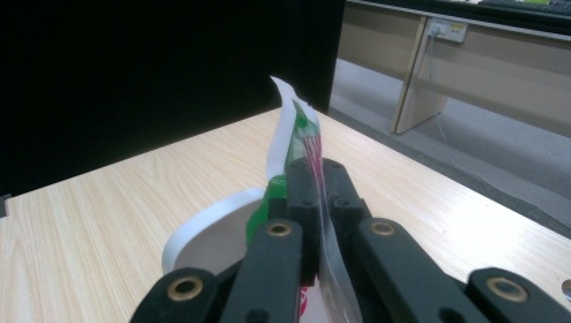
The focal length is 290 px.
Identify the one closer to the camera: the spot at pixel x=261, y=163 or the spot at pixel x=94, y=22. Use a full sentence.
Of the spot at pixel x=261, y=163 and the spot at pixel x=94, y=22, the one in front from the camera's view is the spot at pixel x=261, y=163.

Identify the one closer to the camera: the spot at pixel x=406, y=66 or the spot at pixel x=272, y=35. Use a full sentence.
Of the spot at pixel x=406, y=66 and the spot at pixel x=272, y=35, the one in front from the camera's view is the spot at pixel x=272, y=35.

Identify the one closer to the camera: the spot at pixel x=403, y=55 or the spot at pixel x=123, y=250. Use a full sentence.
Of the spot at pixel x=403, y=55 and the spot at pixel x=123, y=250, the one in front from the camera's view is the spot at pixel x=123, y=250.

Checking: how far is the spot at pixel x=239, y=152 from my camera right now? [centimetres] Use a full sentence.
In this image, the depth of the spot at pixel x=239, y=152 is roughly 49.8 centimeters.

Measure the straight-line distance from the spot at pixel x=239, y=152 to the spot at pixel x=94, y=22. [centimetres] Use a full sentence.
Measured point to point, the spot at pixel x=239, y=152 and the spot at pixel x=94, y=22 are 56.0 centimeters apart.

